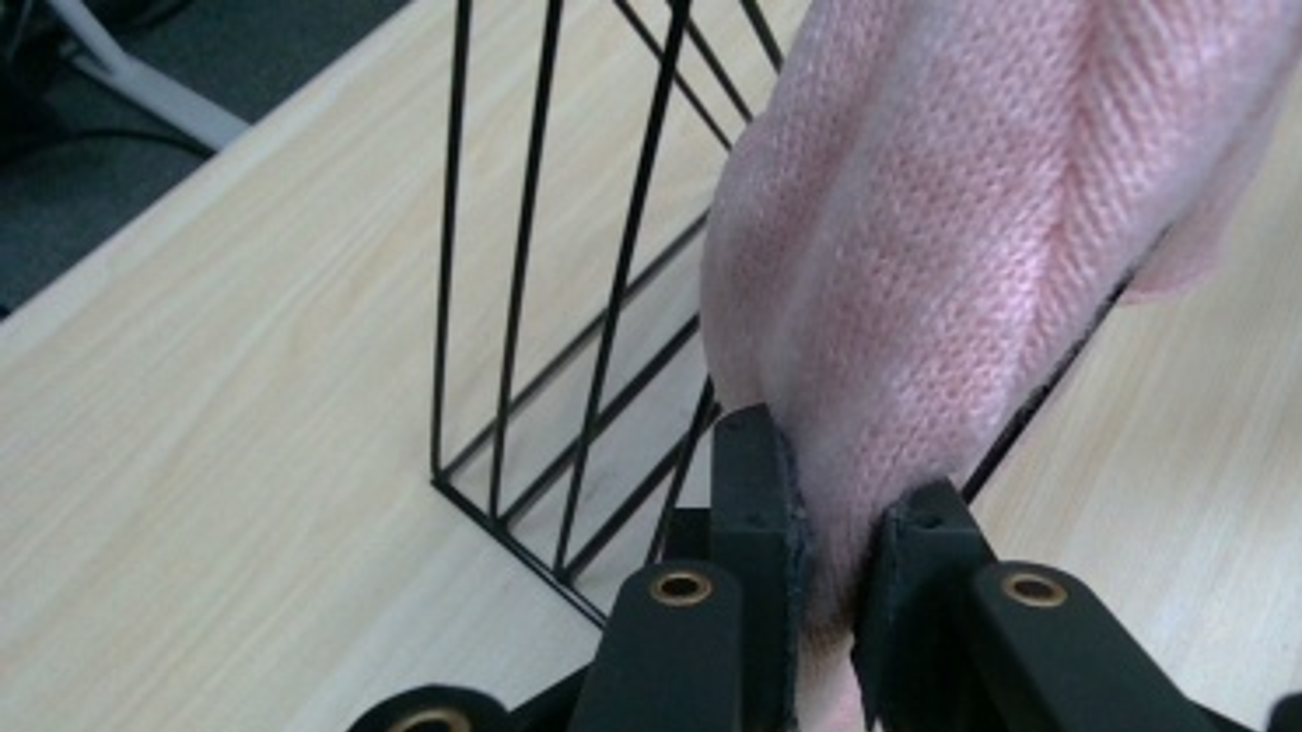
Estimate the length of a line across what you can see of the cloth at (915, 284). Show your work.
Actual size: about 5.5 cm
Endpoints: (721, 179), (1057, 361)
Apparent size = sqrt((1057 - 721)^2 + (361 - 179)^2) = 382 px
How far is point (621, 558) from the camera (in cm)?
27.4
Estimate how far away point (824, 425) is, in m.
0.094
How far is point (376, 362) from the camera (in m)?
0.312
